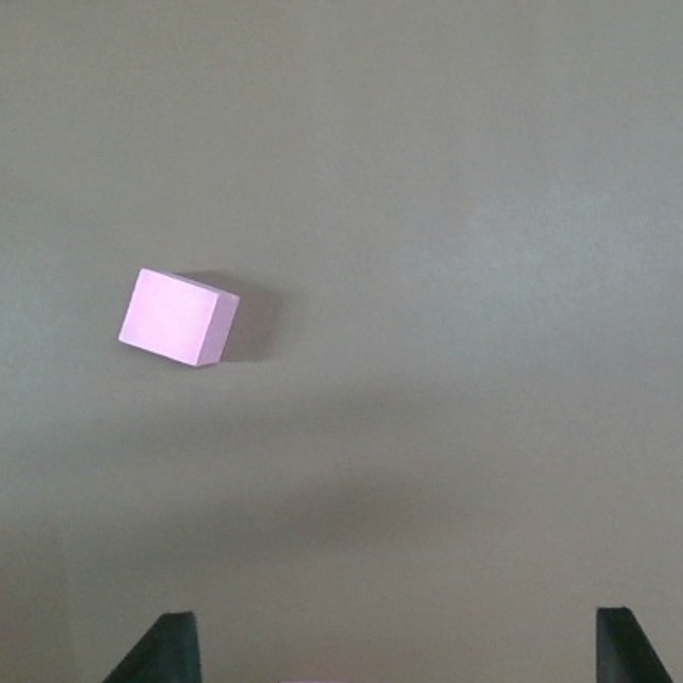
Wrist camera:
range to the pink cube near x=179, y=317 from gripper tips:
16.2 in
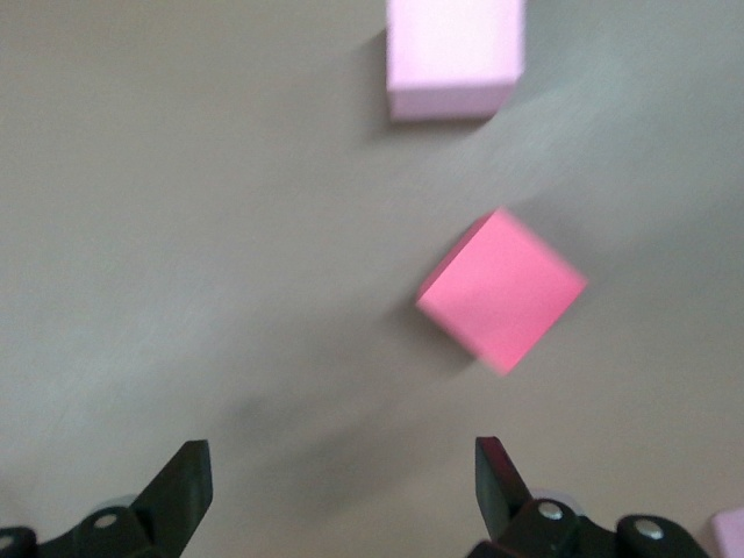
range to the pink cube near x=456, y=51 from gripper tips:
7.3 in
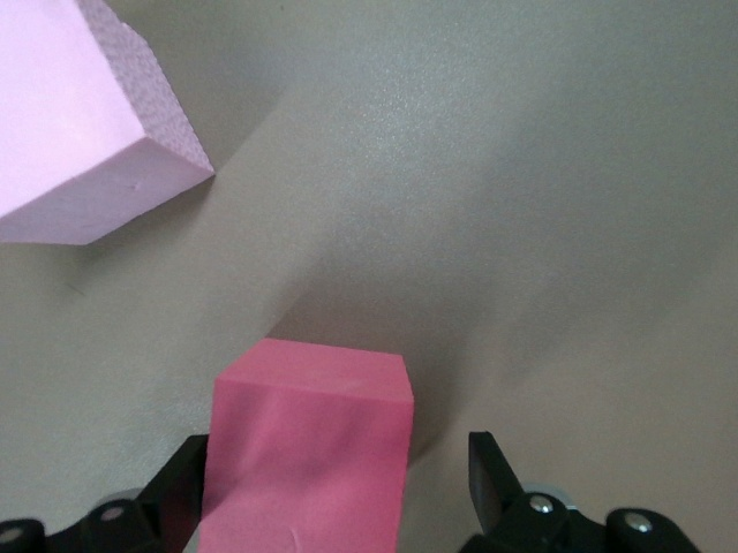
range to the pink cube near x=311, y=426 from gripper tips:
1.6 in
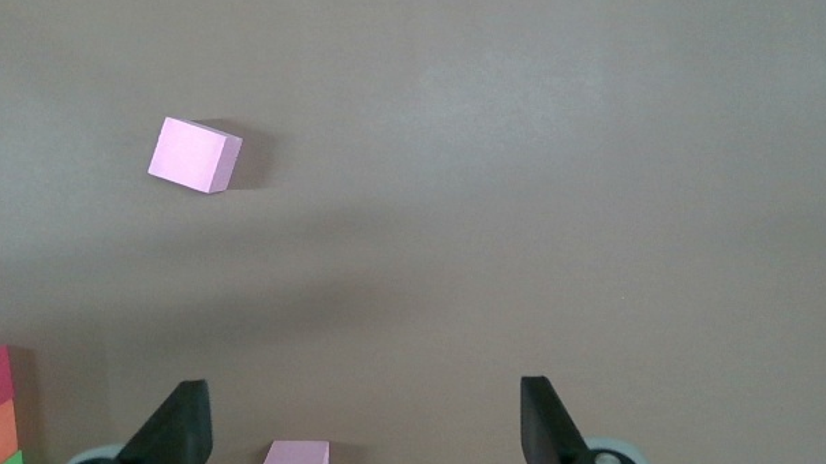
range to the pink cube near x=197, y=156 from gripper tips:
16.2 in
